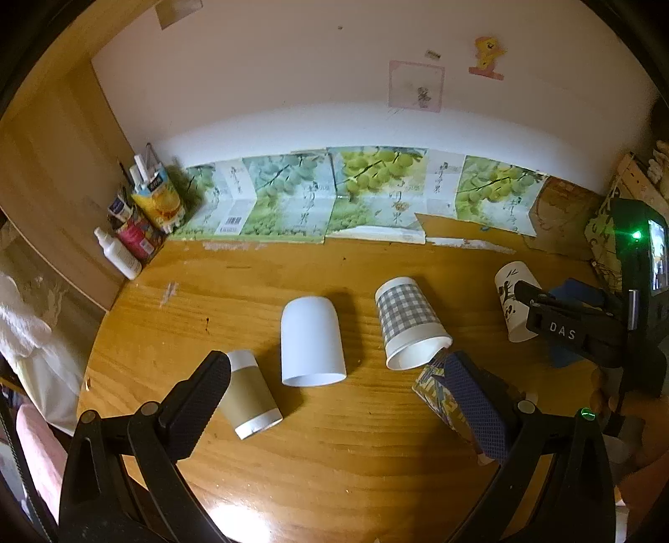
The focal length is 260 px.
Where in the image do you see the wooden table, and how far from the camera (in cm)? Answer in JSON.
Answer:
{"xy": [334, 459], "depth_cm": 22.5}

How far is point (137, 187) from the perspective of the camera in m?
0.345

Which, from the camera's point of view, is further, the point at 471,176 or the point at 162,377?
the point at 471,176

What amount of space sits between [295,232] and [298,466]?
33.4cm

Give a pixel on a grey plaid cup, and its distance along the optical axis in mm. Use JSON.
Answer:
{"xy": [409, 323], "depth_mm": 235}

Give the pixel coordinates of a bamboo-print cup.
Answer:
(511,302)

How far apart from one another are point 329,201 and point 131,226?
38.2 cm

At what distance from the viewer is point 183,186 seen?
46.1cm

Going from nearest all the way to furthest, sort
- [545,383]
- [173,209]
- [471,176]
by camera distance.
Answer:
1. [545,383]
2. [471,176]
3. [173,209]

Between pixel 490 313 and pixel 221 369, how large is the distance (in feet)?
1.044

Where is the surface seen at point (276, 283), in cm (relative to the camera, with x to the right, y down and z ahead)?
(-8.3, 0.5, 35.7)

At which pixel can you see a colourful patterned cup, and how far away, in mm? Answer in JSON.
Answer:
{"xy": [437, 395], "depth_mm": 205}

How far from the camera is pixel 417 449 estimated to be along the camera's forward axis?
0.220m

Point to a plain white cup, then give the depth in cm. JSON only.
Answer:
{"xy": [311, 342], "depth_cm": 24.7}

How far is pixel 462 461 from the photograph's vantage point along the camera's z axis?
0.202m

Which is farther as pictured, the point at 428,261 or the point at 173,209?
the point at 173,209

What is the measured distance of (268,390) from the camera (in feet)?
0.814

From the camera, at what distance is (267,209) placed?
44.6 centimetres

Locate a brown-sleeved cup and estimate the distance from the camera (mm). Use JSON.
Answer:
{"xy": [249, 395], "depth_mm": 223}

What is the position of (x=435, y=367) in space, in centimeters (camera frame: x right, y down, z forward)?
(9.3, 8.2, 21.6)

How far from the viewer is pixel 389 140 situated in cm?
33.0

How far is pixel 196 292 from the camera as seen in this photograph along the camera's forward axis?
1.202 ft

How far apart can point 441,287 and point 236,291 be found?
288 millimetres
